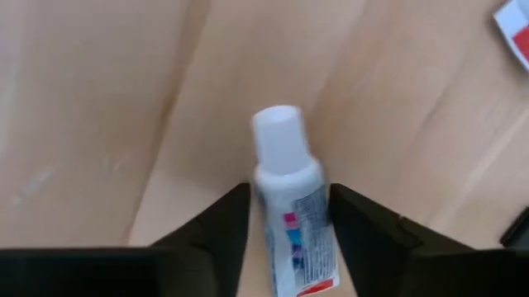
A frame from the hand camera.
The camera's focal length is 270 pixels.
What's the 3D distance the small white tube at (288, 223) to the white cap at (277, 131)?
about 3 cm
